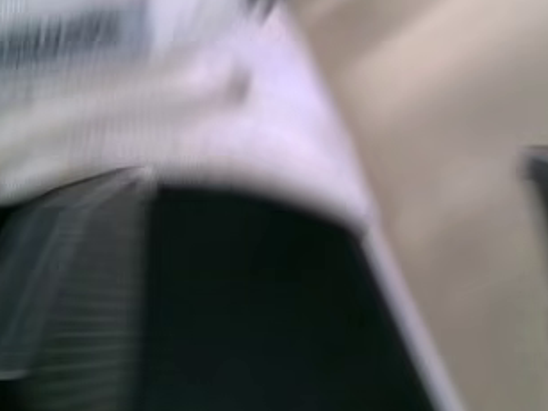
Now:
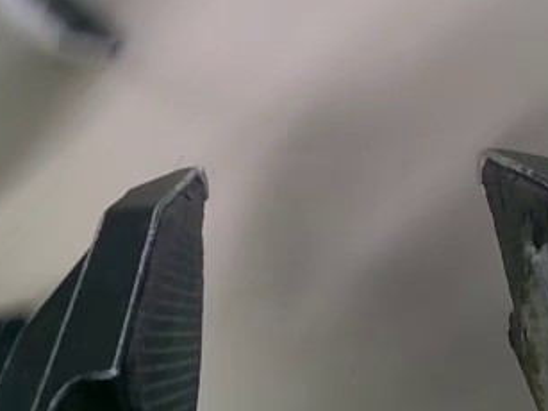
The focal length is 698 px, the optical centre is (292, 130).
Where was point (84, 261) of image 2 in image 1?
on the gripper
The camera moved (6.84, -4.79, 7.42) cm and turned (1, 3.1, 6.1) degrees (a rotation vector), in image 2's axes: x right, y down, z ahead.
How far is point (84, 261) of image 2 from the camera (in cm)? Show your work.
Match in image 1: it moves with the camera, so can't triangulate
Depth ≈ 7.4 cm
